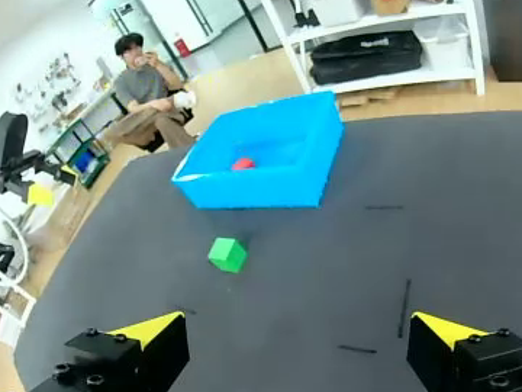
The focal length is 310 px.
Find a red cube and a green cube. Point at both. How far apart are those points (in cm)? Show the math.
Red cube: pixel (241, 161), depth ≈ 45.9 cm
Green cube: pixel (226, 254), depth ≈ 35.0 cm
Difference across the image ≈ 12.7 cm
Depth difference = 45.9 - 35.0 = 10.9 cm
Straight-line distance = √(difference across the image² + depth difference²) = √(12.7² + 10.9²) = 16.7 cm
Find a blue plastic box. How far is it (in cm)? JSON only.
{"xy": [289, 179], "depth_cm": 35.1}
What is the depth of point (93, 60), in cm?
320.2
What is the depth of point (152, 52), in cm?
172.9
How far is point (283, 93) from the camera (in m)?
2.376
